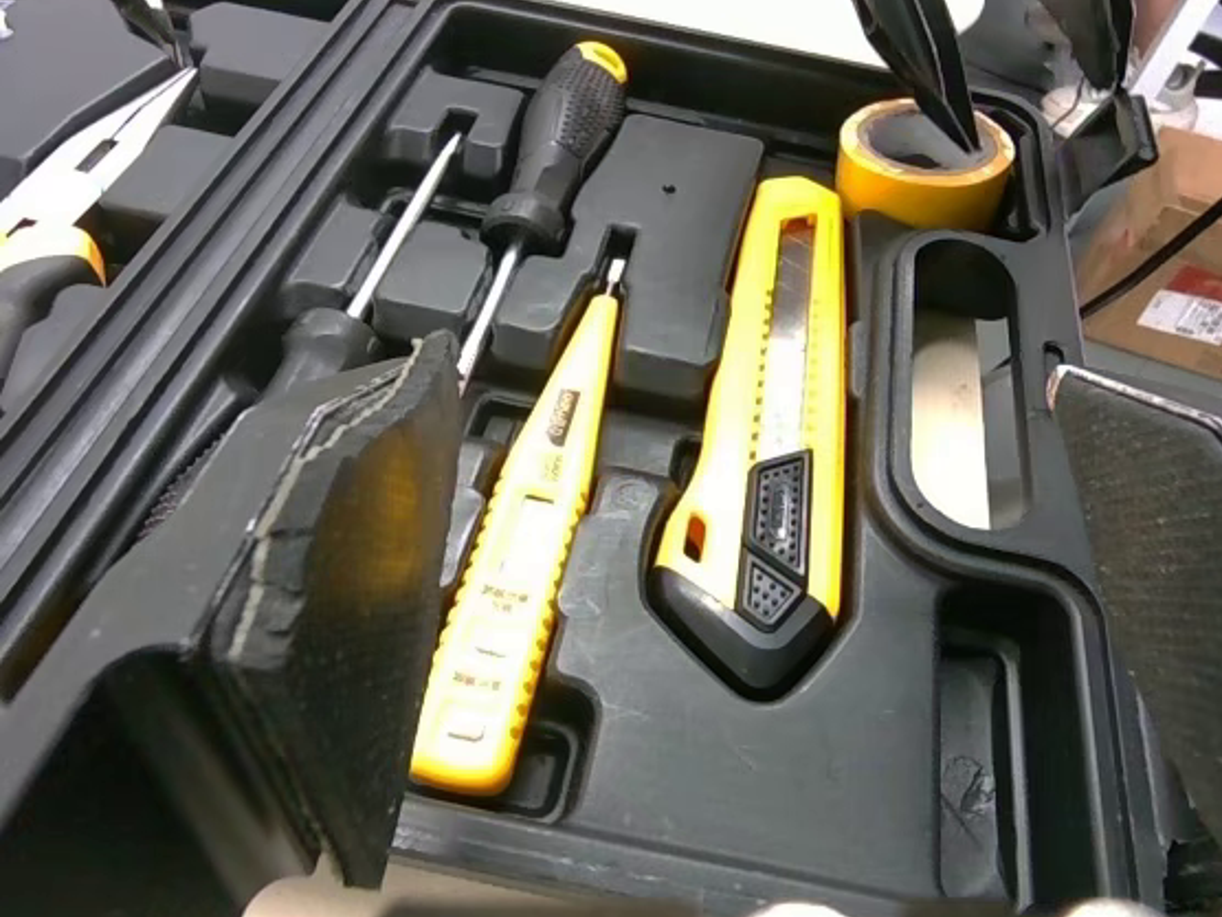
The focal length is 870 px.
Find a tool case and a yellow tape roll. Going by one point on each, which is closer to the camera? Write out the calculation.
Tool case: pixel (959, 753), depth: about 15.8 cm
Yellow tape roll: pixel (882, 137), depth: about 23.3 cm
Compare the depths: 15.8 < 23.3
Closer: tool case
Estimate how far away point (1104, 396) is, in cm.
8.9
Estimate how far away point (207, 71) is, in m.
0.220
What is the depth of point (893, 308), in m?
0.196
